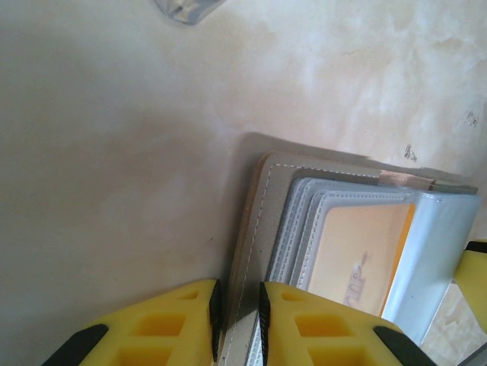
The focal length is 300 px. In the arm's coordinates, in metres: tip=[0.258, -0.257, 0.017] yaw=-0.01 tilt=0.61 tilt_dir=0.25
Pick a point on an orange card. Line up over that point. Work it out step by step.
Orange card: at (358, 255)
Spot straight below the gripper: (241, 295)
Error right in the picture ~ 0.055 m
Error up in the picture ~ -0.001 m
Picture right, in the arm's axes = (cos(yaw), sin(yaw)) = (cos(-0.01), sin(-0.01)) = (1.000, -0.010)
Picture up, in the arm's axes = (-sin(yaw), cos(yaw)) = (0.010, 1.000)
Move = error right * picture right + error up * picture up = 0.055 * (1.000, -0.010) + (-0.001) * (0.010, 1.000) = (0.055, -0.002) m
New position = tip + move = (0.258, -0.257) + (0.055, -0.002) = (0.313, -0.259) m
Length of the move = sqrt(0.055**2 + (-0.002)**2) = 0.055 m
Already lined up (within 0.02 m)? 0.055 >= 0.02, so no
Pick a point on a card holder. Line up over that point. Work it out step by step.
Card holder: at (266, 205)
Spot straight below the gripper: (241, 295)
Error right in the picture ~ 0.009 m
Error up in the picture ~ 0.029 m
Picture right, in the arm's axes = (cos(yaw), sin(yaw)) = (cos(-0.01), sin(-0.01)) = (1.000, -0.010)
Picture up, in the arm's axes = (-sin(yaw), cos(yaw)) = (0.010, 1.000)
Move = error right * picture right + error up * picture up = 0.009 * (1.000, -0.010) + 0.029 * (0.010, 1.000) = (0.009, 0.029) m
New position = tip + move = (0.258, -0.257) + (0.009, 0.029) = (0.267, -0.228) m
Length of the move = sqrt(0.009**2 + 0.029**2) = 0.030 m
Already lined up (within 0.02 m)? 0.030 >= 0.02, so no
